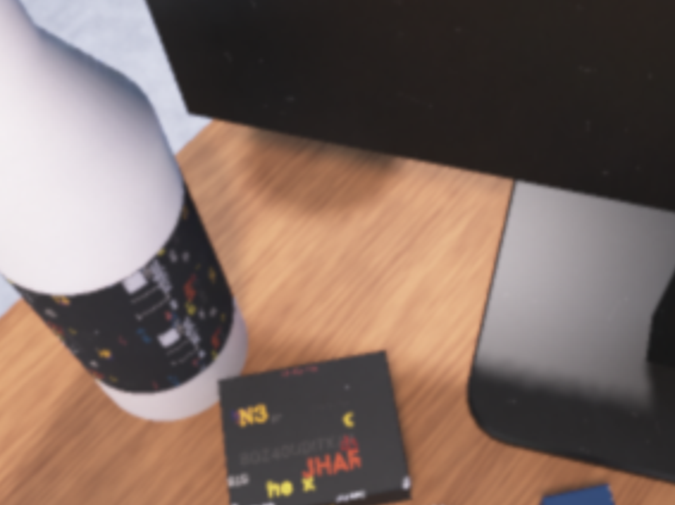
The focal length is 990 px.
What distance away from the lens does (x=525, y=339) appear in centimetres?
48.3

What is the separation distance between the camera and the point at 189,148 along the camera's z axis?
0.563m

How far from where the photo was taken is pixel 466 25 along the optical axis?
332mm

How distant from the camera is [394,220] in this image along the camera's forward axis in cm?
53.1

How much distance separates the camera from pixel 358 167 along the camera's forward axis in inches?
21.58

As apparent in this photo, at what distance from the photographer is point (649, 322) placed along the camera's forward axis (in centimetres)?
48.1

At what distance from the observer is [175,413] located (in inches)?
19.04

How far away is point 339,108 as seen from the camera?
0.400m

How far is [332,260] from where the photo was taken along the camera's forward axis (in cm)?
52.4
